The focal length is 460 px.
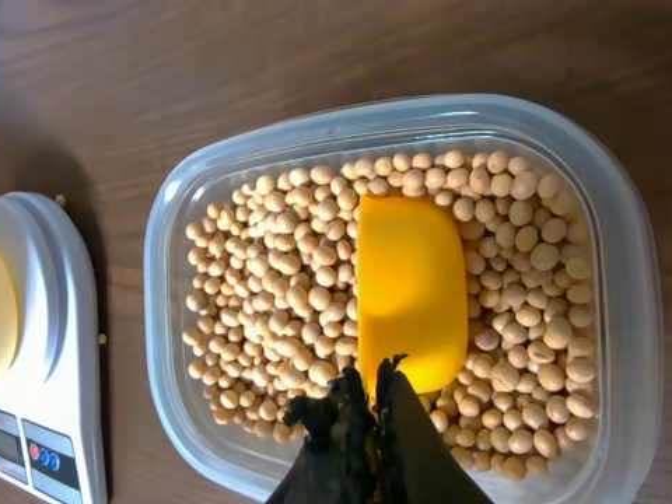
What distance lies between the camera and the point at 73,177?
0.333m

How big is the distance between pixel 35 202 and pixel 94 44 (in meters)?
0.115

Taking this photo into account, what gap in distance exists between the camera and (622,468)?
0.093m

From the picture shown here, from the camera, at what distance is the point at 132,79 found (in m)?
0.294

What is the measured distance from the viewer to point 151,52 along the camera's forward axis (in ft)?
0.930

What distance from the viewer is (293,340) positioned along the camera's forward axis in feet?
0.532

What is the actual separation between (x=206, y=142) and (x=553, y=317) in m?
0.208

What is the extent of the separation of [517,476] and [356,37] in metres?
0.185

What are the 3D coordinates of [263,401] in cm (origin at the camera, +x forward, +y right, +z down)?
(17.3, -2.7, 5.6)

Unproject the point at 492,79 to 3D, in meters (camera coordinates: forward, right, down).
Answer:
(0.174, 0.061, -0.068)

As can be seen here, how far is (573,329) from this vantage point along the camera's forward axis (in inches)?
4.65

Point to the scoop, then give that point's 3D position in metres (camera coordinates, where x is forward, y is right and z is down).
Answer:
(408,286), at (0.127, 0.020, 0.010)

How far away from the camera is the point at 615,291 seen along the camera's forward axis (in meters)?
0.095

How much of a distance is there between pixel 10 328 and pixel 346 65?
262 mm

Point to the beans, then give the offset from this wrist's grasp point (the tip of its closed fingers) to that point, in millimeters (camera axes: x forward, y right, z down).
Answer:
(263, 308), offset (72, -30, -14)

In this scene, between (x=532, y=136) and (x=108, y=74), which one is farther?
(x=108, y=74)

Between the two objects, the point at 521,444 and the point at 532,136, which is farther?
the point at 521,444

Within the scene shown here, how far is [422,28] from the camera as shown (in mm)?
189

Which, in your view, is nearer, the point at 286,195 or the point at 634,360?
the point at 634,360
